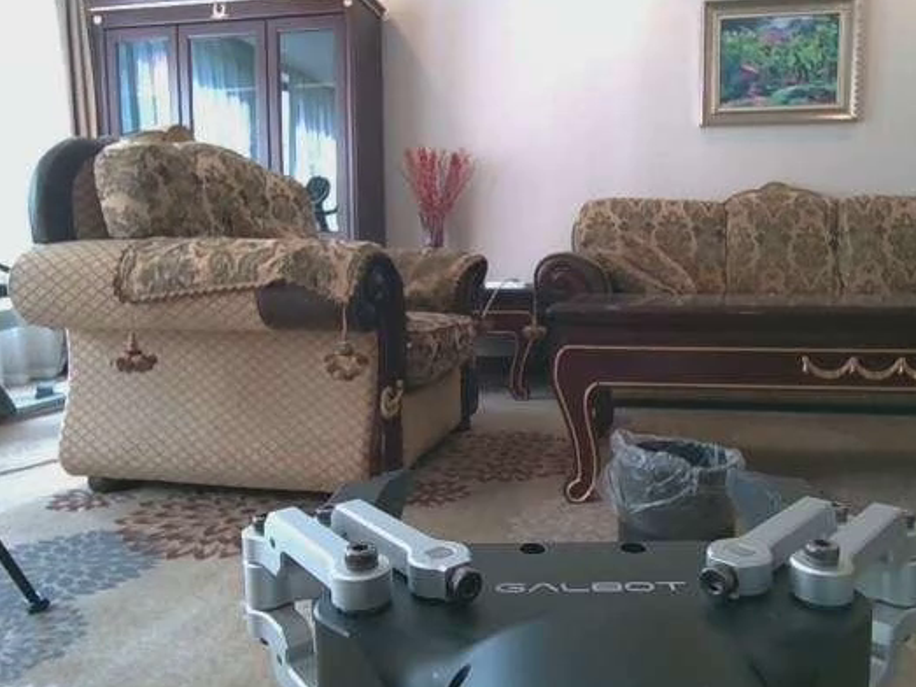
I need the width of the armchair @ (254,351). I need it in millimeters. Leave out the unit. 1189
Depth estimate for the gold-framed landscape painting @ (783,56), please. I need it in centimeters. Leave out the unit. 352.9
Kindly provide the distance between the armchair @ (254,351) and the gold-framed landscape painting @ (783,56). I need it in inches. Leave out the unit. 120.7
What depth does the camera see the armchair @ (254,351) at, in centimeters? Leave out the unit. 168.2
